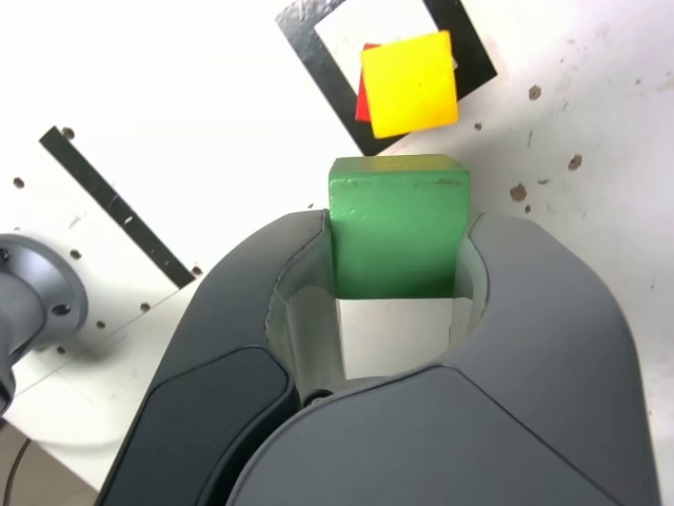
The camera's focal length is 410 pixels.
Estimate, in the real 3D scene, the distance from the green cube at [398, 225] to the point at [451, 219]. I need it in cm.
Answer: 1.3 cm
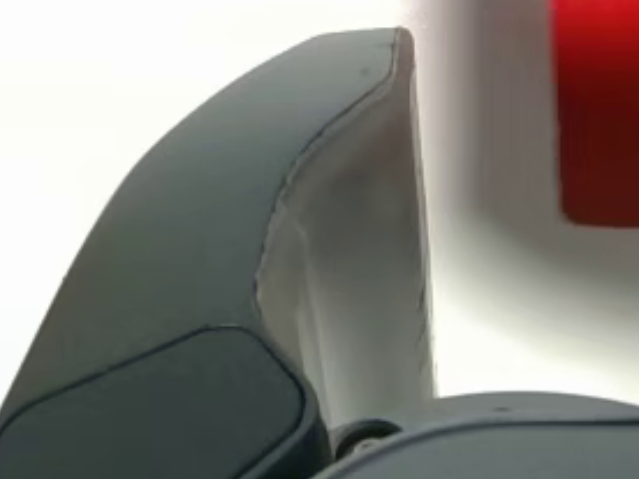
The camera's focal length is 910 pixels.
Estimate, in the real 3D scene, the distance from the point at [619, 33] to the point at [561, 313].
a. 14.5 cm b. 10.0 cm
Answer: b.
